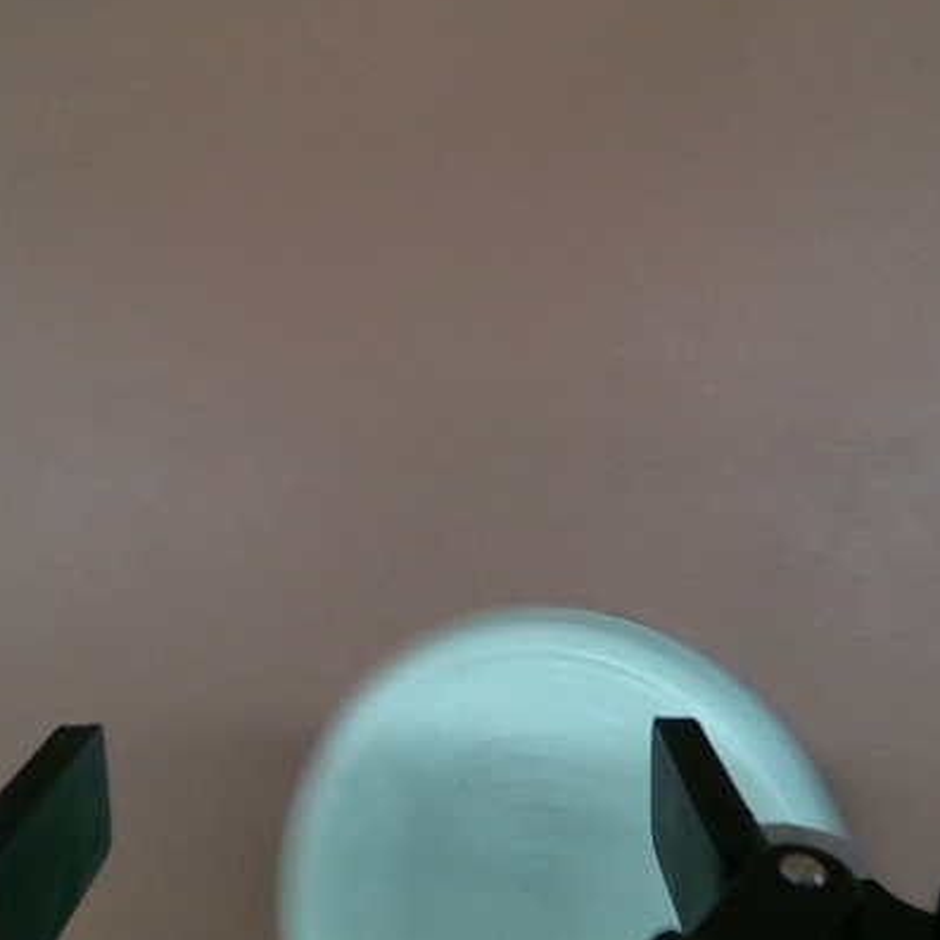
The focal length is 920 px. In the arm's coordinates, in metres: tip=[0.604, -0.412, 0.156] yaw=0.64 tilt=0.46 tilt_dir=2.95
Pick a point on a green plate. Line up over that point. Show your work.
Green plate: at (504, 808)
Going straight down, the gripper lands at: (562, 681)
Gap right in the image ~ -0.023 m
Gap up in the image ~ -0.040 m
Image right, in the arm's axes = (cos(yaw), sin(yaw)) = (cos(0.64), sin(0.64)) = (0.802, 0.597)
Image up, in the arm's axes = (-sin(yaw), cos(yaw)) = (-0.597, 0.802)
Move = gap right * image right + gap up * image up = -0.023 * (0.802, 0.597) + (-0.040) * (-0.597, 0.802) = (0.005, -0.046) m
New position = tip + move = (0.604, -0.412) + (0.005, -0.046) = (0.609, -0.458) m
Distance to move = sqrt(0.005**2 + (-0.046)**2) = 0.046 m
Lined up before the move (within 0.02 m)? 0.046 >= 0.02, so no
